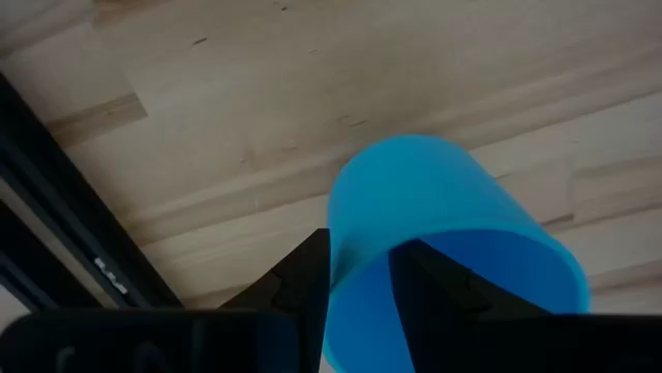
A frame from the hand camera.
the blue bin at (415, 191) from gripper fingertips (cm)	2.6
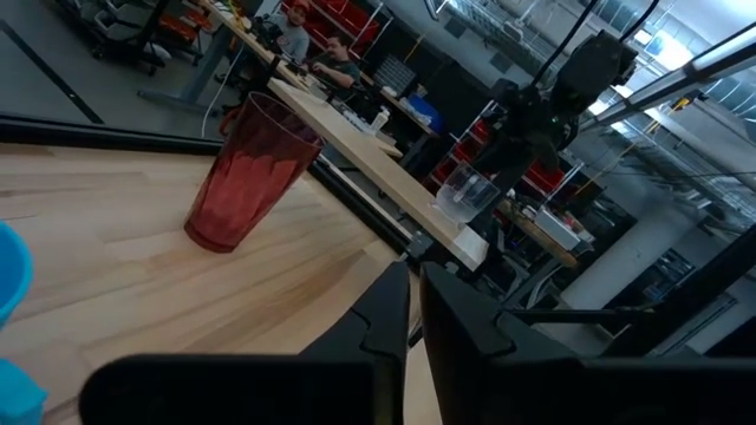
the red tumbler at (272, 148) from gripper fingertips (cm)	29.0
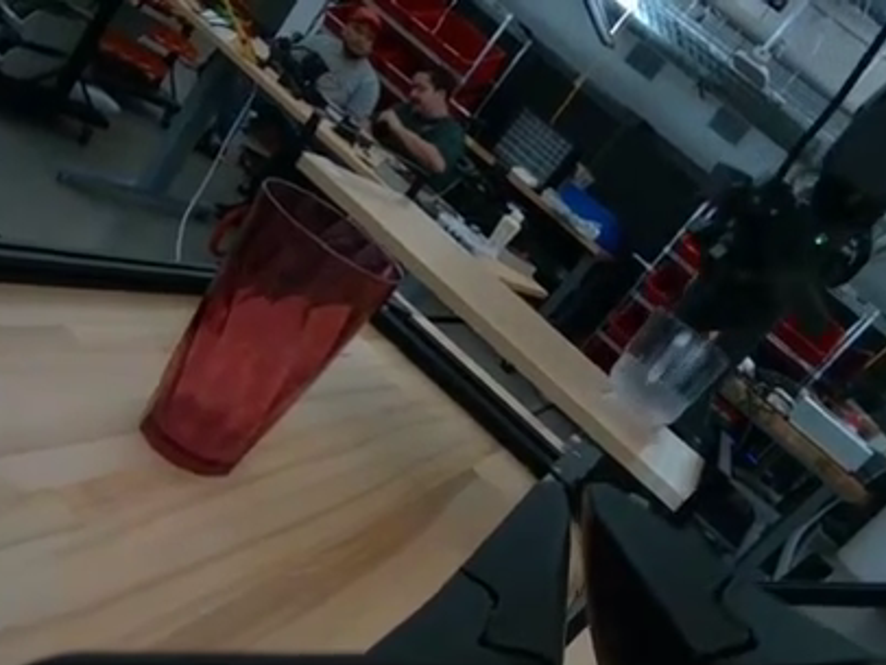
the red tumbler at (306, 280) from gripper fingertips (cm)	29.0
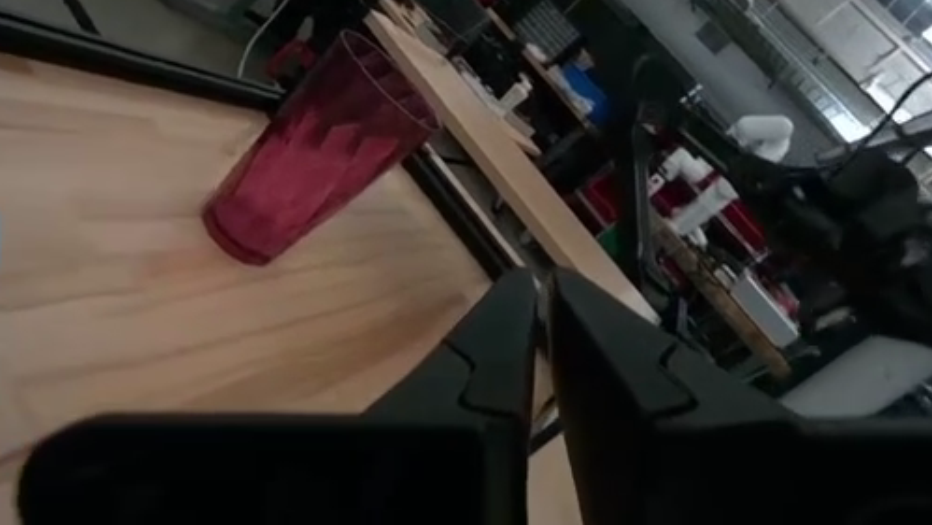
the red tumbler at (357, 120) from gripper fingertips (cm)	28.8
